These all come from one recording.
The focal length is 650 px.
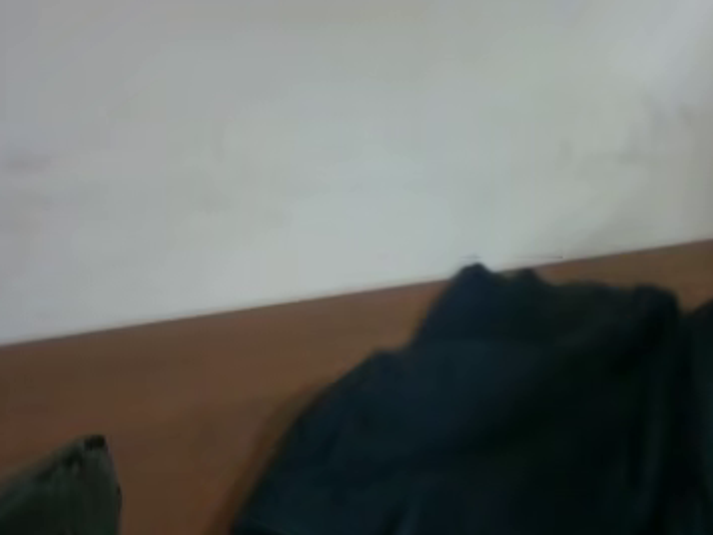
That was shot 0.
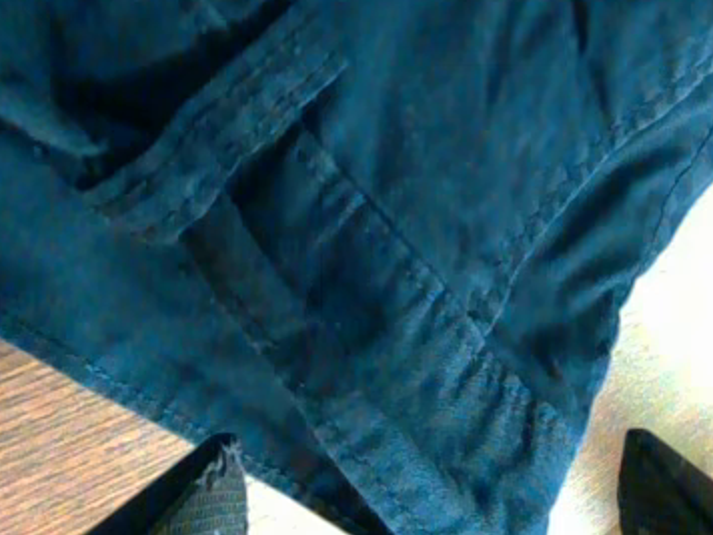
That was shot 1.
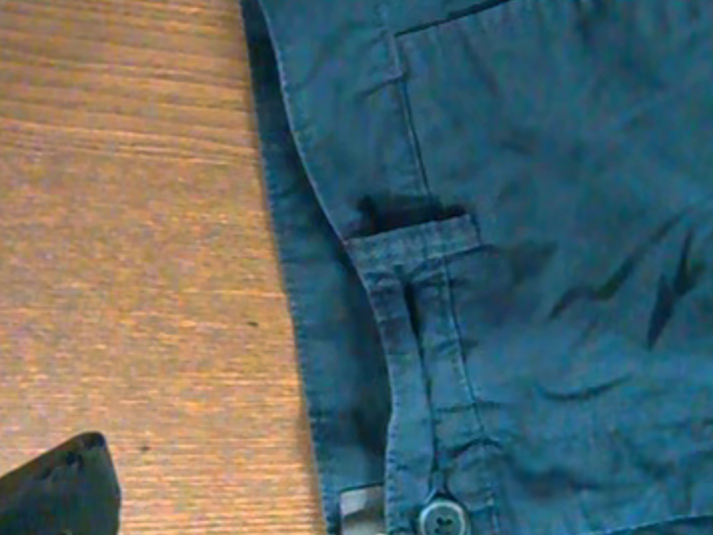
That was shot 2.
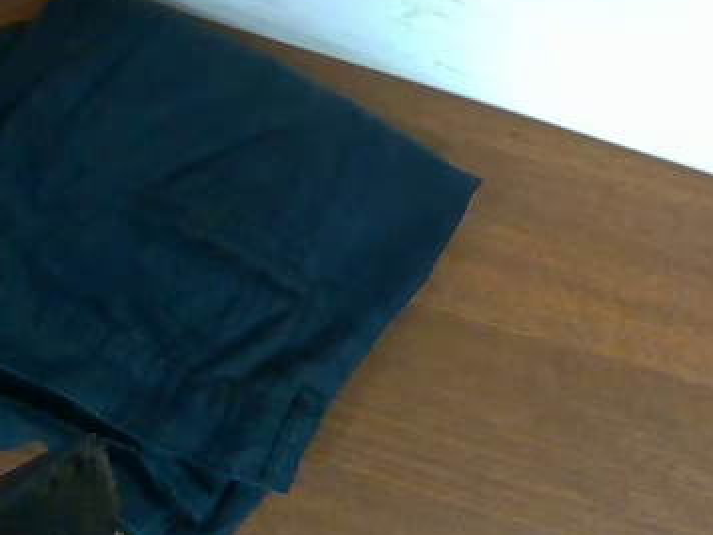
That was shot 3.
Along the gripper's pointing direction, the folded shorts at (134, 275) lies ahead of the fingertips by 0.222 meters.
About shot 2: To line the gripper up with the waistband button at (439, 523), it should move 0.001 meters to the right and 0.115 meters down.
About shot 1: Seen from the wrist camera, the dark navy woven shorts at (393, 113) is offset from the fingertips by 0.006 meters to the left.
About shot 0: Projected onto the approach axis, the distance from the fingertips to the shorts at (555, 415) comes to 0.325 meters.
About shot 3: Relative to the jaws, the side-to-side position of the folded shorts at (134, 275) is 0.156 meters to the left.
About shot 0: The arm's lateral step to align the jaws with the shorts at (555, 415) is 0.093 meters to the right.
